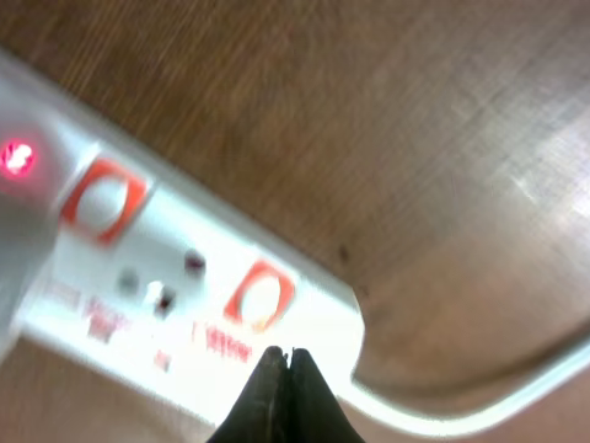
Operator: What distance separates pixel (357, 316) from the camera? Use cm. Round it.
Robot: 14 centimeters
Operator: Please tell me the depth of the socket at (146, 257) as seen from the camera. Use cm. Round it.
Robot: 12 centimeters
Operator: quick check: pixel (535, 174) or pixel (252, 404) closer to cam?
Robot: Pixel (252, 404)
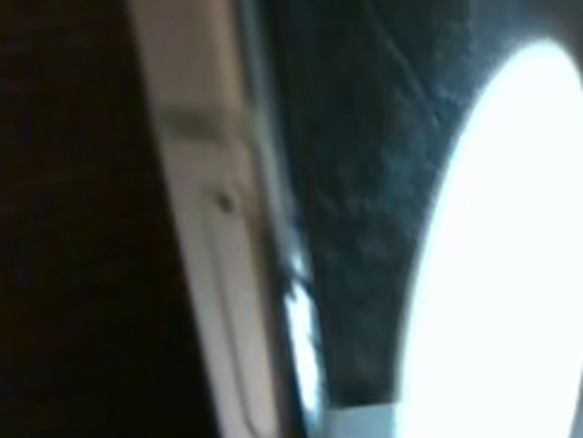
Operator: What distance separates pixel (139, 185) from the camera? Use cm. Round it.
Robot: 7 centimeters
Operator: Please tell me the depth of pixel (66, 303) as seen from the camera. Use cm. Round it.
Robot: 7 centimeters
